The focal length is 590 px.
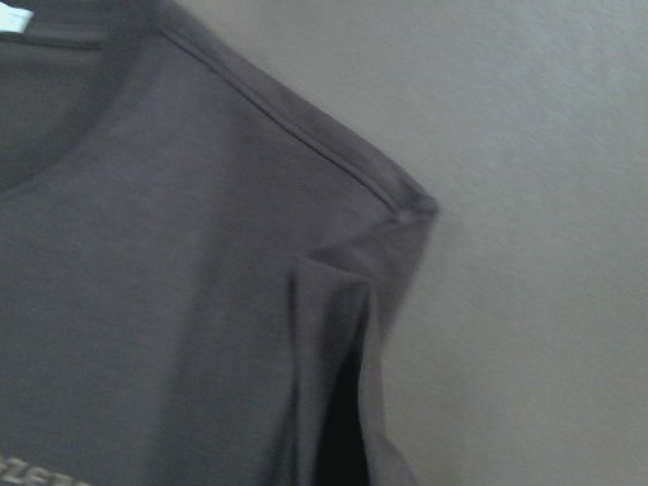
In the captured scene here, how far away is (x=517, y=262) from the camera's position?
226mm

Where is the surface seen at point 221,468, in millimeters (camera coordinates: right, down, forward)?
(-40, 89, 230)

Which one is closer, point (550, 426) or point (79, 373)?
point (550, 426)

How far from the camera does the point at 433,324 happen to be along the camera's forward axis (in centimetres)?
22.7

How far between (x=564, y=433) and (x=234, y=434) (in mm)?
125

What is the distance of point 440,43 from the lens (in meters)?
0.238

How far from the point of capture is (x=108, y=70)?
0.830ft

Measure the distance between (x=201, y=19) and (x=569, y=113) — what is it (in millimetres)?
157

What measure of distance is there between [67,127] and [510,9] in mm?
191

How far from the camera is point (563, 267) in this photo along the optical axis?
0.224m

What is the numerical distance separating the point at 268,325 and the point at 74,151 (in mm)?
113

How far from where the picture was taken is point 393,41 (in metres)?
0.240

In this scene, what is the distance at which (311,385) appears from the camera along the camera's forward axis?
0.226 m

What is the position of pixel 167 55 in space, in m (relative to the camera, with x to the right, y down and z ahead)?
(-0.067, -0.080, 0.250)

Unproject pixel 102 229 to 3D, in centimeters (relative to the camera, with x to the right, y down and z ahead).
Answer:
(-9.3, -0.6, 24.7)

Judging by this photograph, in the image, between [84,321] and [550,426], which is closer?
[550,426]

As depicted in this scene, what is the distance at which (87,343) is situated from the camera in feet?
0.797

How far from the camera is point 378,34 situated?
0.241 metres

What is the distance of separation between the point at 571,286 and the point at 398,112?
0.095m

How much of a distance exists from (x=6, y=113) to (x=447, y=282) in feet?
0.666
